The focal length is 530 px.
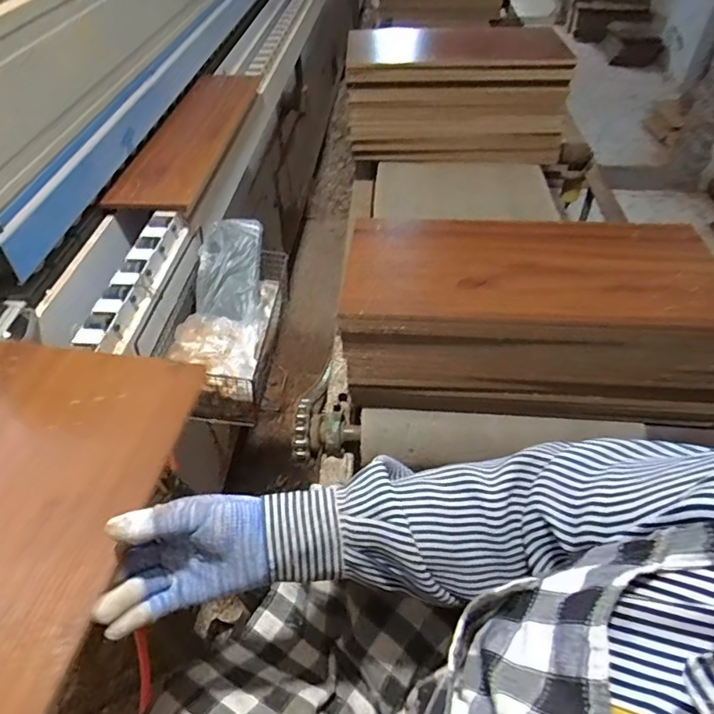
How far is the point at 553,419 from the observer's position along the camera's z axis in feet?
2.494

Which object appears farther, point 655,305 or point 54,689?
point 655,305

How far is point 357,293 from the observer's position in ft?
2.226

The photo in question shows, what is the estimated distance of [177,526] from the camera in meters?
0.377

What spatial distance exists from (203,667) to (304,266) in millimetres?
1621

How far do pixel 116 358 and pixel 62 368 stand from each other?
49 millimetres

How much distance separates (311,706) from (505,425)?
441 mm

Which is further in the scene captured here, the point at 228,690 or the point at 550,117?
the point at 550,117

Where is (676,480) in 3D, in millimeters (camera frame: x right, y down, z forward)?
(214, 82, 352)

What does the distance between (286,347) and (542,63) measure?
115.9 centimetres

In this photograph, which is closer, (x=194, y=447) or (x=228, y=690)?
(x=228, y=690)

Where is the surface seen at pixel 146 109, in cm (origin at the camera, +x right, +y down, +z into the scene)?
(-35.0, -41.0, 87.3)

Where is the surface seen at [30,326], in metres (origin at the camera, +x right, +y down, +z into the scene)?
(-0.363, -0.034, 0.585)

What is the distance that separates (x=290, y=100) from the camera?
5.755 feet

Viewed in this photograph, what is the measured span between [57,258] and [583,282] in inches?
26.76

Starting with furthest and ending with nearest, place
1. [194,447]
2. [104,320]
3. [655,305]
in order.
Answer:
[194,447], [655,305], [104,320]

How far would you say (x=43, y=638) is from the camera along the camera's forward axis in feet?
1.146

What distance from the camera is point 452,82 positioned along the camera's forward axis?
128.4 cm

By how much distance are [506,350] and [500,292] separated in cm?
7.6

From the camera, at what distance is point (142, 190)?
2.468ft

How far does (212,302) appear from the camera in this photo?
0.755m

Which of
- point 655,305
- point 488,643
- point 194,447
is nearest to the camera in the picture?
point 488,643

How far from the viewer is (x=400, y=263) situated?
73.6 centimetres
